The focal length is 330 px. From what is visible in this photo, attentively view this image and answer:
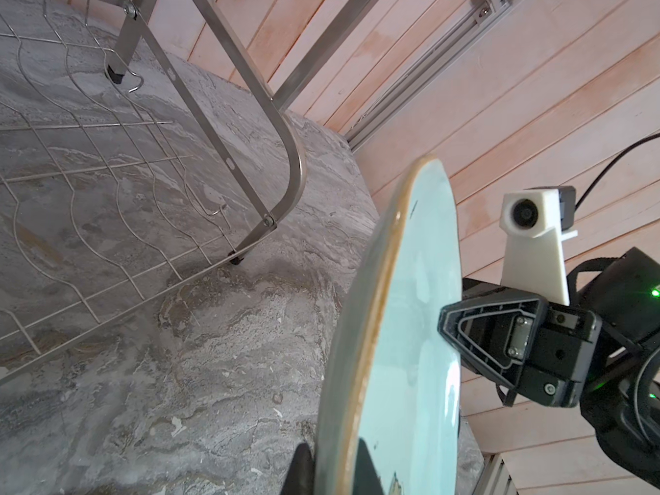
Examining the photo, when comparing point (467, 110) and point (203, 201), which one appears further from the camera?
point (467, 110)

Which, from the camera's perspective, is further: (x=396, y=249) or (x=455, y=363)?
(x=455, y=363)

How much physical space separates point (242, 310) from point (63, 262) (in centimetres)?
15.6

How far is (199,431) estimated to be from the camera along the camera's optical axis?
26.7cm

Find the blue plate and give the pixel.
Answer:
(412, 376)

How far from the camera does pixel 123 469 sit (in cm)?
22.2

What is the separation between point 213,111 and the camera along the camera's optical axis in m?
0.469

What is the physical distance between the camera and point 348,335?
7.4 cm

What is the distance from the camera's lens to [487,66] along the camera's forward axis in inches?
25.01

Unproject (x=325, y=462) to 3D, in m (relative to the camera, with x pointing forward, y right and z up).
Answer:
(0.064, -0.001, -0.041)

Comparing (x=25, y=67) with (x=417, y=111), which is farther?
(x=417, y=111)

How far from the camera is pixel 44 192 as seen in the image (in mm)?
271

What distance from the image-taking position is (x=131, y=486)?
22.1cm

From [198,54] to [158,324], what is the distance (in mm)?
384

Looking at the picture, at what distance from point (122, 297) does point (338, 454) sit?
0.902ft

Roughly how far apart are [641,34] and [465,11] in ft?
0.893

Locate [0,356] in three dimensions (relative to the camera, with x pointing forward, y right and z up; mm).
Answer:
(207, -209, -65)

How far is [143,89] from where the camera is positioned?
0.396 metres
